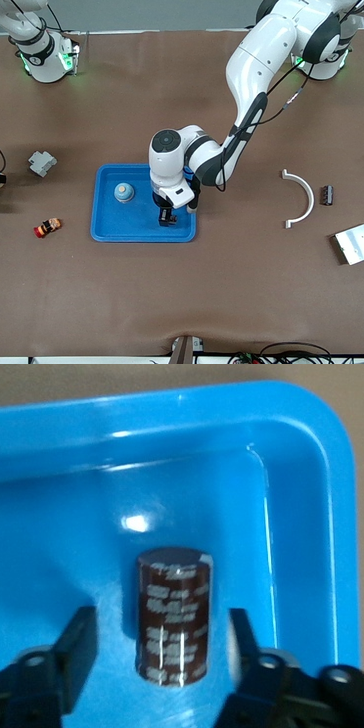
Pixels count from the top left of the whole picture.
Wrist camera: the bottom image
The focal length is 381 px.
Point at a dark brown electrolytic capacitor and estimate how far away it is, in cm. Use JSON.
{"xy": [174, 617], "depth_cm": 13.7}
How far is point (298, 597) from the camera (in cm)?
16.7
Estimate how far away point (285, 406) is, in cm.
13.2
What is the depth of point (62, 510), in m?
0.145
